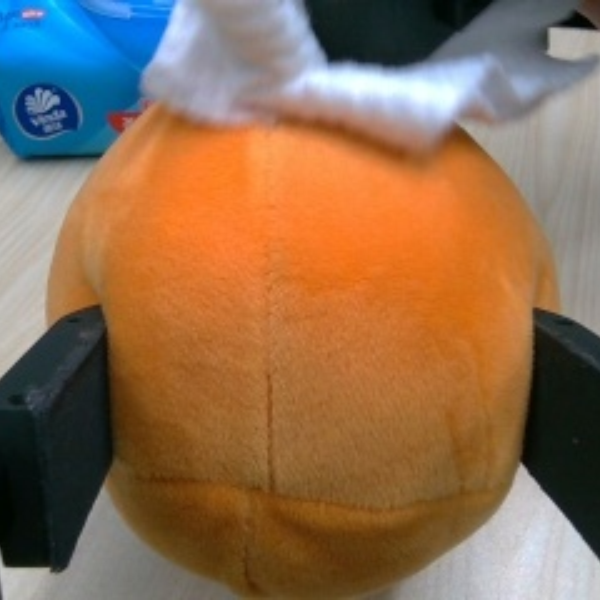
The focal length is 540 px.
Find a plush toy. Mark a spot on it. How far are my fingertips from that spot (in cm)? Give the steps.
Where the fingertips would meet: at (308, 336), depth ≈ 11.4 cm
Plush toy: at (303, 251), depth ≈ 6.9 cm
Forward = object depth - fingertip depth = 6.9 - 11.4 = -4.5 cm
Right of the fingertips ≈ -0.4 cm
Down from the fingertips ≈ -1.4 cm
Distance = sqrt(forward^2 + right^2 + down^2) = sqrt((-4.5)^2 + (-0.4)^2 + (-1.4)^2) = 4.7 cm
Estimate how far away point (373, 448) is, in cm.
7.0
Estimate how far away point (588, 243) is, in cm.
23.4
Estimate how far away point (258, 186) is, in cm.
7.1
